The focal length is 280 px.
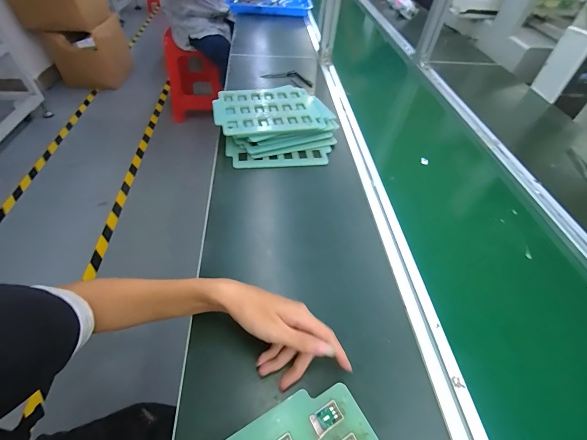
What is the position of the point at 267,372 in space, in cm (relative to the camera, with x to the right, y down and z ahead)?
(-3.0, 17.9, 33.0)

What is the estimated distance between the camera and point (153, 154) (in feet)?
5.75

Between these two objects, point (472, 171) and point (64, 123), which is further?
point (64, 123)

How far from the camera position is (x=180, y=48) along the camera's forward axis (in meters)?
1.67

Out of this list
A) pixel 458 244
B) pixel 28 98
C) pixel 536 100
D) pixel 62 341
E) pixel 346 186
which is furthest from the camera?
pixel 28 98

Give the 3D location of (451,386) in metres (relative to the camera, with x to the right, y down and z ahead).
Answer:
(0.191, 0.202, 0.342)

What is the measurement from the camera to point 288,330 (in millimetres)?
305

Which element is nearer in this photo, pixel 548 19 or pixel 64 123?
pixel 548 19

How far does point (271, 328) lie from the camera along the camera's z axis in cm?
30.4

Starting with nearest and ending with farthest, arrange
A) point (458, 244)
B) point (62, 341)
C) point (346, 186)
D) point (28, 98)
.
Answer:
1. point (62, 341)
2. point (346, 186)
3. point (458, 244)
4. point (28, 98)

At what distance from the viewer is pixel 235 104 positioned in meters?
0.64

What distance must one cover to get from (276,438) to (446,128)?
4.271 feet

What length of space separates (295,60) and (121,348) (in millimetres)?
1187

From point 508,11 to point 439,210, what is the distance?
32.63 inches

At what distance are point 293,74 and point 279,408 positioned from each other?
85.8 cm

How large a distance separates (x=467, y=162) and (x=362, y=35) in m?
1.37

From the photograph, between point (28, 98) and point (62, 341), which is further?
point (28, 98)

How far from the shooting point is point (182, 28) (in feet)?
5.04

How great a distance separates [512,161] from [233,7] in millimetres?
1254

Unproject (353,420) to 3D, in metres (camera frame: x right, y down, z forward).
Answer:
(0.061, 0.206, 0.289)

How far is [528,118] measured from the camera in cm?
93.6

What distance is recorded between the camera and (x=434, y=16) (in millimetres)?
895

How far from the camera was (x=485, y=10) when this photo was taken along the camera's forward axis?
116.8cm
